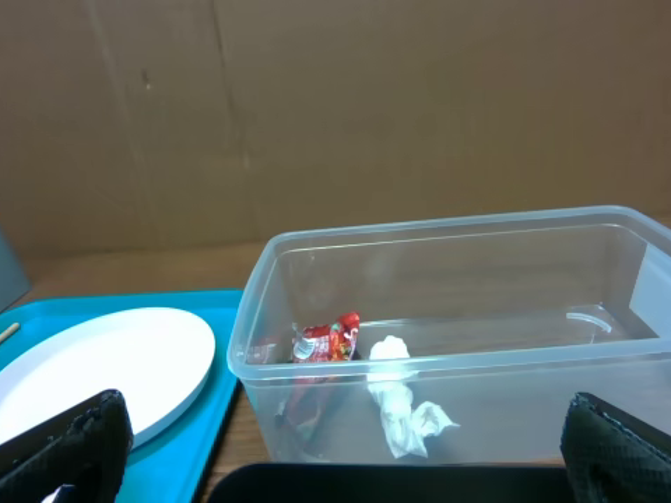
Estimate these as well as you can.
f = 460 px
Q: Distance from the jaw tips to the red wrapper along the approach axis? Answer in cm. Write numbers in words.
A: Twenty-five centimetres.
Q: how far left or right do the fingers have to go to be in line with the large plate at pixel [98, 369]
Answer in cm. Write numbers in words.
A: Left twenty-two centimetres.
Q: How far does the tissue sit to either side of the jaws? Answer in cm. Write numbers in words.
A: Right three centimetres.
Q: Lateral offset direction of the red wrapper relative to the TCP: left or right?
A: Left.
